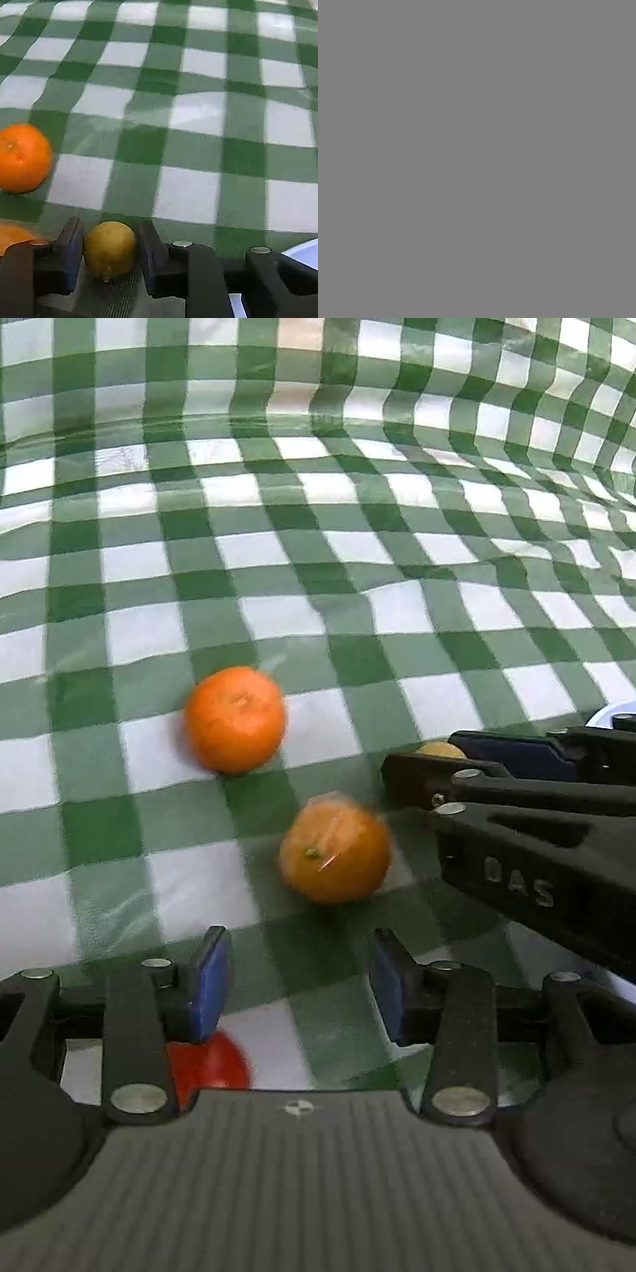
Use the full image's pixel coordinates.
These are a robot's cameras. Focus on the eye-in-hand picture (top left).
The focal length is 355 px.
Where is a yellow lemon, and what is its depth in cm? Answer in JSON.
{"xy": [109, 249], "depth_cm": 13.0}
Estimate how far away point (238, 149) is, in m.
0.202
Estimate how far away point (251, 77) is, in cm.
24.5
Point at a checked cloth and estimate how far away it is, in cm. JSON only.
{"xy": [209, 63], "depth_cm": 25.6}
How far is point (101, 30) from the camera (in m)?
0.293
